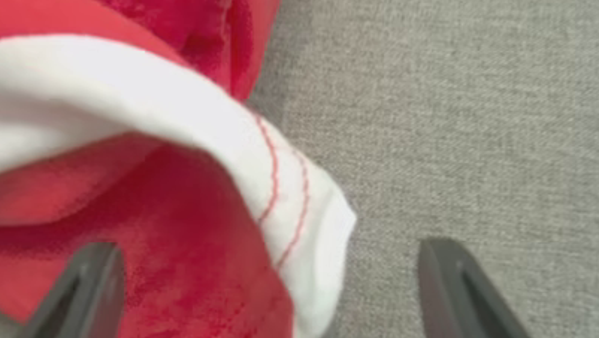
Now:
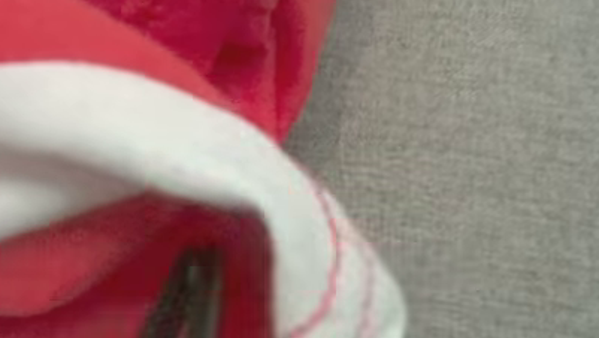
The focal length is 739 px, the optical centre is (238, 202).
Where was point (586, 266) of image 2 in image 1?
[475, 211]
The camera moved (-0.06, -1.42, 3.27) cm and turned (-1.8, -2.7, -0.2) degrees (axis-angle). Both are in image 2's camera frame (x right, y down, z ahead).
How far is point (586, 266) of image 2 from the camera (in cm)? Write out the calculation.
Match in image 1: (475, 211)
Lens distortion: small
Corrected for the turn = (475, 211) rotated by (1.8, 2.7, 0.2) degrees = (514, 189)
Shift in y = 189 - 266 = -77 px
Pixels from centre = 189 - 202 = -13 px
Depth = (focal length × move down - pixels from centre × move ahead) / shift = (739 × (-1.42) - (-13) × 3.27) / (-77) = (-1049.38 - (-42.51)) / (-77) = -1006.87 / (-77) = 13.1 cm
